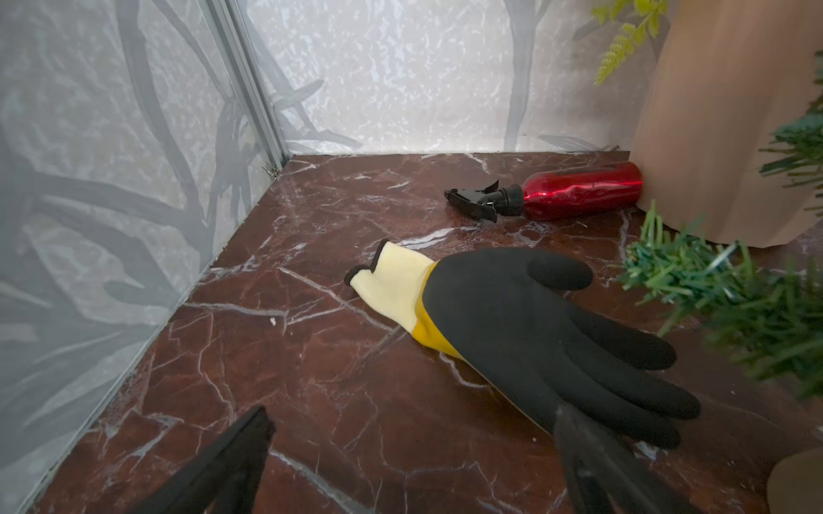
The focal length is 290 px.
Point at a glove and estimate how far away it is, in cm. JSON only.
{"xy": [478, 306], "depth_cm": 21.2}
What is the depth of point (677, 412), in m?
0.170
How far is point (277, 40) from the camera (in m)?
0.398
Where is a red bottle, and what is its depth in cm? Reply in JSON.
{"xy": [598, 188], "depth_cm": 29.4}
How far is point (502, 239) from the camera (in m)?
0.305
